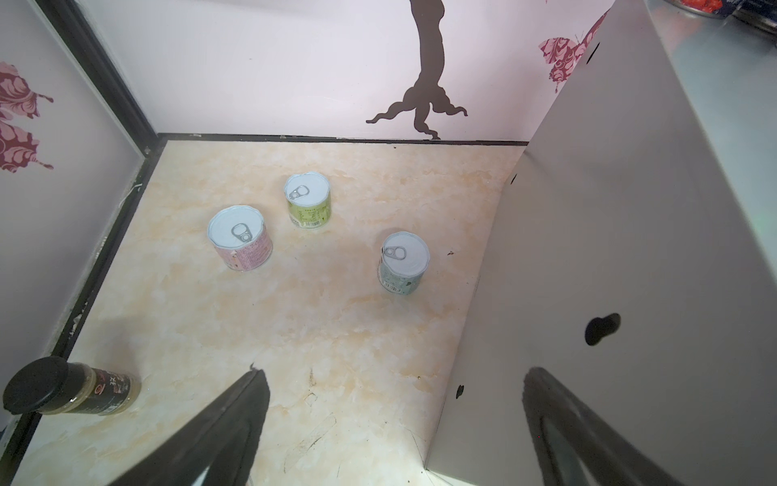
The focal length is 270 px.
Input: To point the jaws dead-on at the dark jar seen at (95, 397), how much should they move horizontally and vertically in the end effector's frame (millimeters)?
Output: 294 millimeters left, 172 millimeters down
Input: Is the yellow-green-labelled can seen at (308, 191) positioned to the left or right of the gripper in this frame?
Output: left
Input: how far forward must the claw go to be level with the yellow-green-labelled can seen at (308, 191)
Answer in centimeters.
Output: about 37.3 centimeters
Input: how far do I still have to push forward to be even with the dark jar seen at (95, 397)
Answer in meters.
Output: about 0.115 meters
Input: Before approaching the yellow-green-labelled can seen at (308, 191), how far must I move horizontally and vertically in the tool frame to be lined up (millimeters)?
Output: 134 millimeters left, 59 millimeters down
